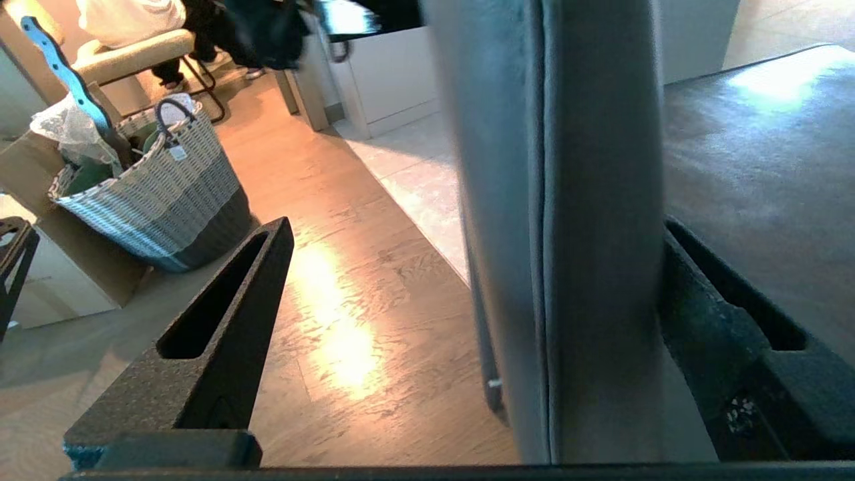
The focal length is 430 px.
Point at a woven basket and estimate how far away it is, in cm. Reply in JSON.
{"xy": [170, 209], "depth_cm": 109.7}
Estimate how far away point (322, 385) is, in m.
0.910
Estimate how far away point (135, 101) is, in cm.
241.5
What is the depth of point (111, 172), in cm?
116.2
